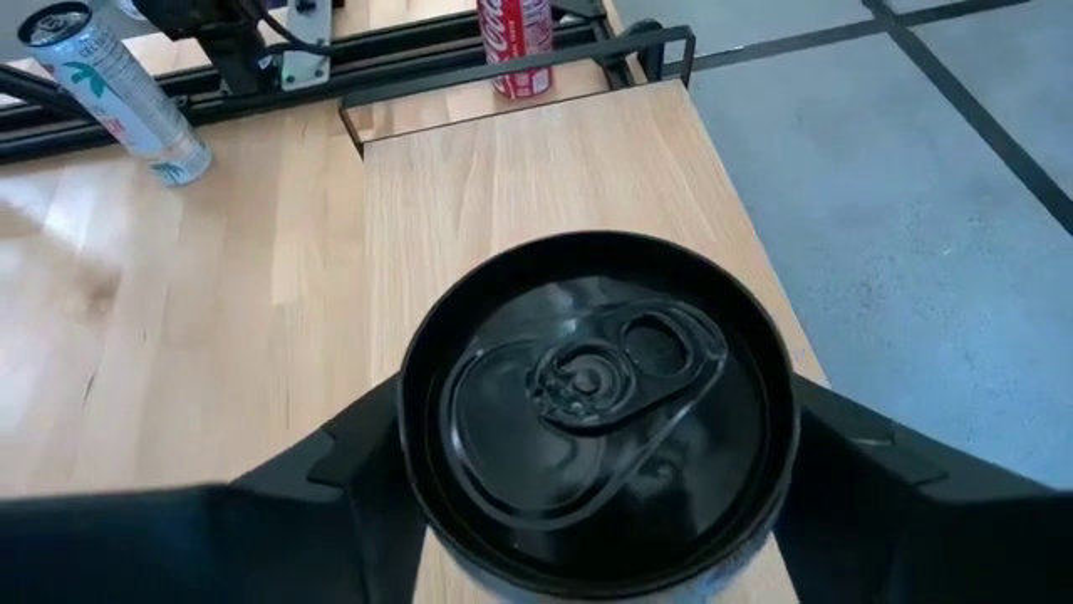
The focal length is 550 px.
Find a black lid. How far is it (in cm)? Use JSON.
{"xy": [587, 433], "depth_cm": 7.7}
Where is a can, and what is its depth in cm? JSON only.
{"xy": [72, 42], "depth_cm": 39.6}
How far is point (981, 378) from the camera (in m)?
1.077
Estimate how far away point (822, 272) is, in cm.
123.7
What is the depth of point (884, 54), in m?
1.575
